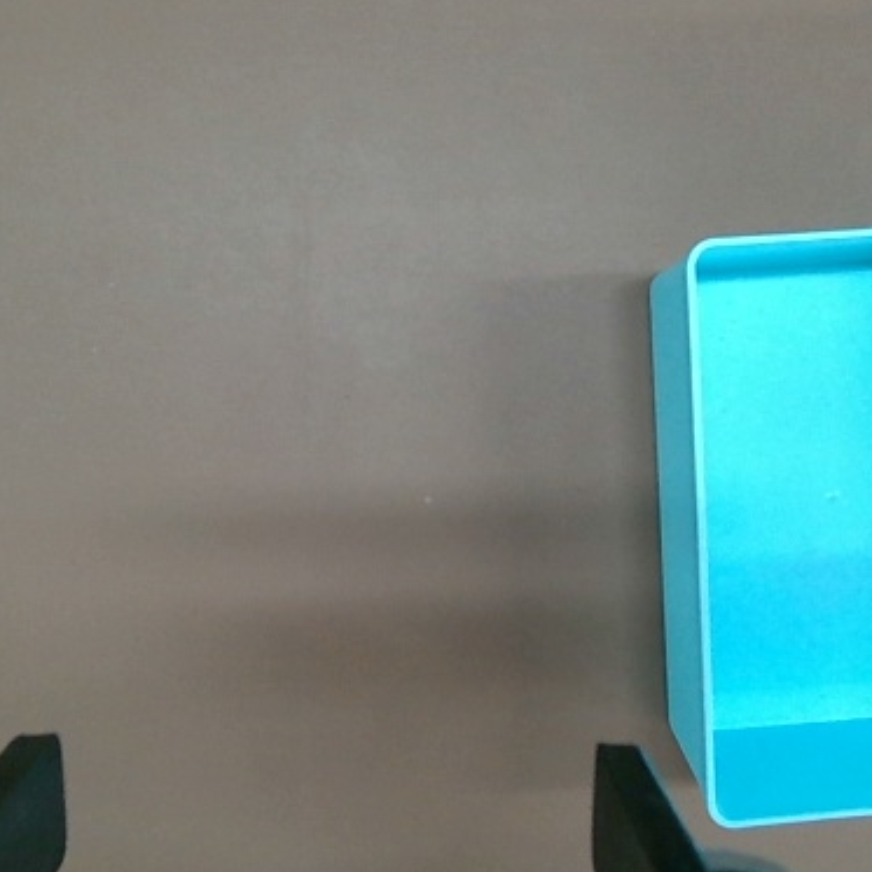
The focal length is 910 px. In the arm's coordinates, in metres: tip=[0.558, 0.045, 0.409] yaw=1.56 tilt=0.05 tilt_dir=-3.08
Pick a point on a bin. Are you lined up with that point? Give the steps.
Bin: pixel (686, 550)
Where the gripper would land: (375, 487)
Gap right in the image ≈ 0.179 m
Gap up in the image ≈ -0.031 m
Image right, in the arm's axes = (cos(yaw), sin(yaw)) = (cos(1.56), sin(1.56)) = (0.011, 1.000)
Image up, in the arm's axes = (-sin(yaw), cos(yaw)) = (-1.000, 0.011)
Move = gap right × image right + gap up × image up = 0.179 × (0.011, 1.000) + (-0.031) × (-1.000, 0.011) = (0.033, 0.179) m
Target = tip + move = (0.558, 0.045) + (0.033, 0.179) = (0.591, 0.224) m
Length of the move = √(0.033² + 0.179²) = 0.182 m
Lined up (within 0.02 m)? 0.182 ≥ 0.02, so no
